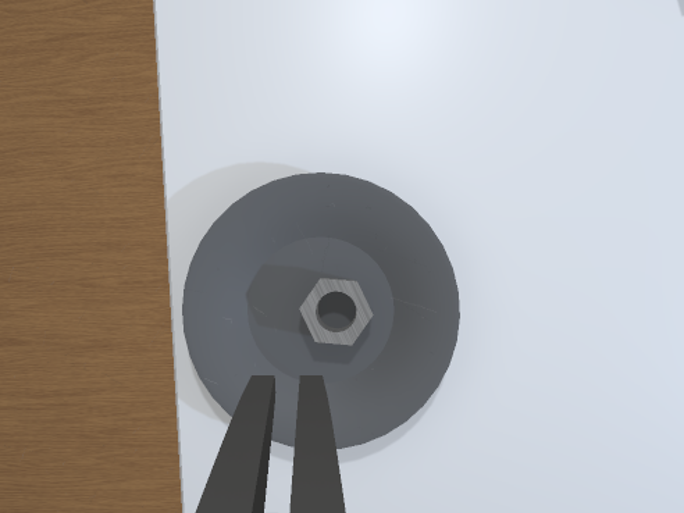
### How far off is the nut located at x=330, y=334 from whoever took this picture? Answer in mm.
Around 245 mm.

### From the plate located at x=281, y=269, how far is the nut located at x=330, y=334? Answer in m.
Straight line: 0.046 m.

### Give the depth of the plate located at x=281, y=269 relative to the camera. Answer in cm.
Roughly 26.4 cm.

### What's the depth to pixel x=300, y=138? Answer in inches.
Roughly 10.6 in from the viewpoint.

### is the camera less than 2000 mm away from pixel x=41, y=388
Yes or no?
Yes

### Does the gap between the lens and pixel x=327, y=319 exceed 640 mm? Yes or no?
No

